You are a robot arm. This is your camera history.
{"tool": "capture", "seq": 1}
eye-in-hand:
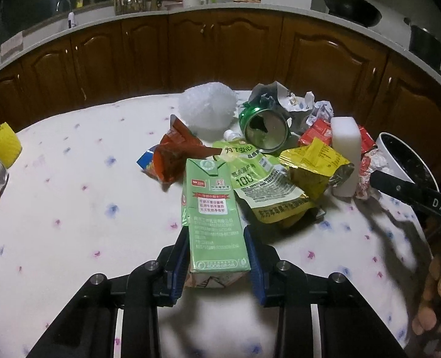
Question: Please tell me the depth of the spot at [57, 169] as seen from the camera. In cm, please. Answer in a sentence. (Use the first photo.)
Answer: Measured from the camera, the spot at [57, 169] is 18.5 centimetres away.

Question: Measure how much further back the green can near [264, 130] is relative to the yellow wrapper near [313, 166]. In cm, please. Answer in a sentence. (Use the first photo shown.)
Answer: Along the viewing axis, the green can near [264, 130] lies beyond the yellow wrapper near [313, 166] by 7.5 centimetres.

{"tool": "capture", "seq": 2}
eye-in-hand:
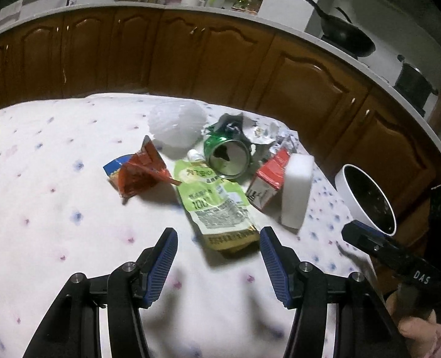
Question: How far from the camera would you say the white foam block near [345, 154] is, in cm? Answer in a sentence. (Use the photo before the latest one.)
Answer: In camera coordinates, the white foam block near [345, 154] has a depth of 15.2 centimetres.

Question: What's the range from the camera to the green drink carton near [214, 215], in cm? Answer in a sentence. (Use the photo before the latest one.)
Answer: In camera coordinates, the green drink carton near [214, 215] has a depth of 10.6 centimetres.

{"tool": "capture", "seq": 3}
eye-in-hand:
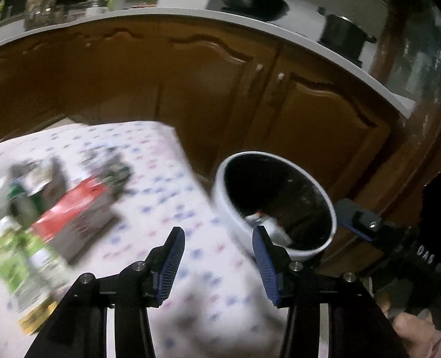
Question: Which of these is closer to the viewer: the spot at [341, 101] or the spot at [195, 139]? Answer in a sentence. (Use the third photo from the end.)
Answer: Comparing the spot at [341, 101] and the spot at [195, 139], the smaller distance from the camera belongs to the spot at [195, 139].

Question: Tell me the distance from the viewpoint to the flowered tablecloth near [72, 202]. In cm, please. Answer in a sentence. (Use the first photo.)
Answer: The camera depth at the flowered tablecloth near [72, 202] is 15.4 centimetres.

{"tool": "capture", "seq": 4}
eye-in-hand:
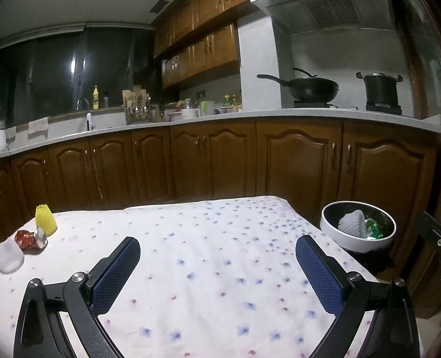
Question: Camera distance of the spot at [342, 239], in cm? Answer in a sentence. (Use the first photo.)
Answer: Measured from the camera, the spot at [342, 239] is 15.0 centimetres away.

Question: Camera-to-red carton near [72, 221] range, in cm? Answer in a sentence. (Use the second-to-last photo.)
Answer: The range from the camera to the red carton near [72, 221] is 12.8 centimetres.

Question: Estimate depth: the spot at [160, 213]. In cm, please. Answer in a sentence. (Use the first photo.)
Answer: The camera sees the spot at [160, 213] at a depth of 15.9 centimetres.

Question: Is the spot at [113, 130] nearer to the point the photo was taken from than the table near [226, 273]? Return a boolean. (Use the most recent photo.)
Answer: False

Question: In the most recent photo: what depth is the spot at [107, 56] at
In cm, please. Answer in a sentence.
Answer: The spot at [107, 56] lies at roughly 159.0 centimetres from the camera.

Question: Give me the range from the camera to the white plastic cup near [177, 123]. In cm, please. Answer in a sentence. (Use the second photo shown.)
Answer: In camera coordinates, the white plastic cup near [177, 123] has a depth of 21.7 centimetres.

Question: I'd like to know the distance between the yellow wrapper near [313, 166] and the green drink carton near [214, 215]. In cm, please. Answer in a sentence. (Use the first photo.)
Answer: The green drink carton near [214, 215] lies at a distance from the yellow wrapper near [313, 166] of about 9.0 centimetres.

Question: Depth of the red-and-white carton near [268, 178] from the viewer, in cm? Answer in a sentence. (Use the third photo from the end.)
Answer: The red-and-white carton near [268, 178] is at a depth of 21.1 centimetres.

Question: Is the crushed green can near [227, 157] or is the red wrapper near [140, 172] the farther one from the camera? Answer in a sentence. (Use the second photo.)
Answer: When the crushed green can near [227, 157] and the red wrapper near [140, 172] are compared by camera distance, the farther is the crushed green can.

